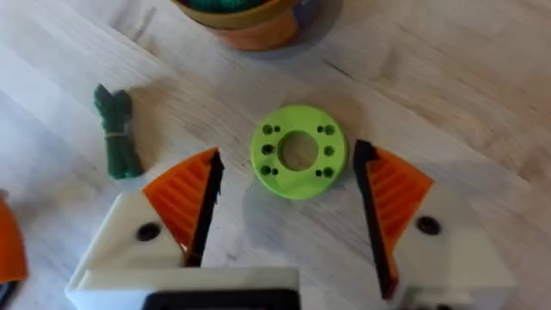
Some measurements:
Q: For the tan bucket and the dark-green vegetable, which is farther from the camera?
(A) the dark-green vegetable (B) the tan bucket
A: A
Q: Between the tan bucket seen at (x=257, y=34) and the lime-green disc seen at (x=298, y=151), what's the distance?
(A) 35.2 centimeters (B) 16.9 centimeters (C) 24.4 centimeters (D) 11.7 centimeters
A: D
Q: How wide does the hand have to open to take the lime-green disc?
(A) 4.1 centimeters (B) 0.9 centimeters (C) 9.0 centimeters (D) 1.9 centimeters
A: C
